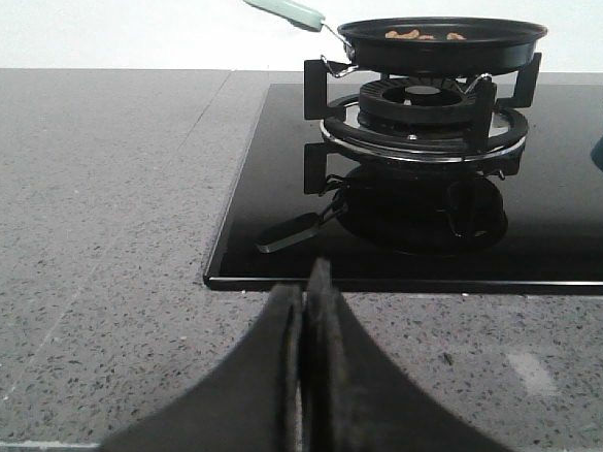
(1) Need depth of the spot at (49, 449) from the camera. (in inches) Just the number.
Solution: 6.8
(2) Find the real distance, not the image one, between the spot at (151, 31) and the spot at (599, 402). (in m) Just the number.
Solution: 0.668
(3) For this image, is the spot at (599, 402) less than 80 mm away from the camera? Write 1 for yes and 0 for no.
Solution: 0
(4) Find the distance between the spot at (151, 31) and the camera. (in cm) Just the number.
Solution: 68.0
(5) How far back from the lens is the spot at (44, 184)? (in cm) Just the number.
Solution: 36.4
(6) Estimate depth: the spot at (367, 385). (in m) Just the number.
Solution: 0.075
